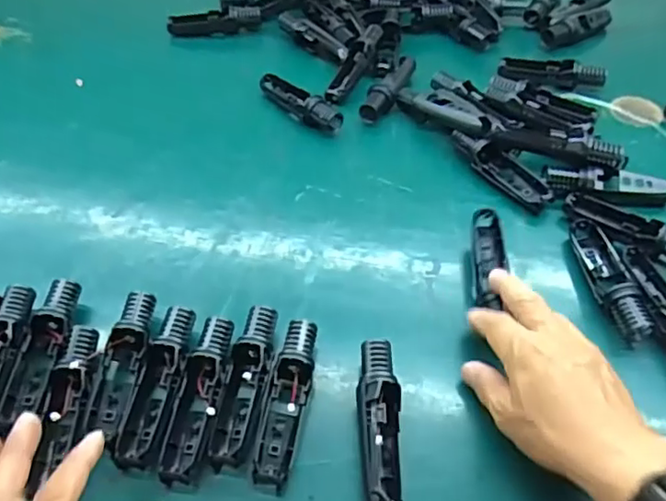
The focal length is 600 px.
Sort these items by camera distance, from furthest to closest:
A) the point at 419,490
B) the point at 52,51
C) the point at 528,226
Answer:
the point at 52,51 > the point at 528,226 > the point at 419,490

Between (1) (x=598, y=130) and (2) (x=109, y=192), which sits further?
(1) (x=598, y=130)

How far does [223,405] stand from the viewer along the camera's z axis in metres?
0.429

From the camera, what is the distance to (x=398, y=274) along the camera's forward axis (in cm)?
52.4

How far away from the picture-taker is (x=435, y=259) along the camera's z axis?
0.535 meters

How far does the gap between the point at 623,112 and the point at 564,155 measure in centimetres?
16.9

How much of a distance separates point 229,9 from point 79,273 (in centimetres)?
43.8

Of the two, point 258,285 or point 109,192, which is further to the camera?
point 109,192

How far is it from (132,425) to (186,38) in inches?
21.88

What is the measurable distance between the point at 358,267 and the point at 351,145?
0.177 metres

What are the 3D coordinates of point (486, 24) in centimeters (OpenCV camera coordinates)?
(19.7, -29.1, 77.0)

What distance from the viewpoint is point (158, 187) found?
23.65 inches

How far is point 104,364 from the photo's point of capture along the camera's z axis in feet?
1.450

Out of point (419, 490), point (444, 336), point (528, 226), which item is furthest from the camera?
point (528, 226)

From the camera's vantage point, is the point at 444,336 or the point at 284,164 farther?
the point at 284,164

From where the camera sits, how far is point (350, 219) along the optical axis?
0.571 metres

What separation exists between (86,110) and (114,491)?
17.94 inches

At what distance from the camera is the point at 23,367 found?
44.5 centimetres

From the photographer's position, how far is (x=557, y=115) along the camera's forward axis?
24.05 inches

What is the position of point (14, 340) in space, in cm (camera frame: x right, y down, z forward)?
(-24.0, 6.8, 45.1)

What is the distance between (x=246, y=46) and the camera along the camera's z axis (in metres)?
0.787

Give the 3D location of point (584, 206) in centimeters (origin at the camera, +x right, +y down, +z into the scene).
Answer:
(23.5, -4.1, 55.8)

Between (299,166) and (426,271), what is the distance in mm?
185
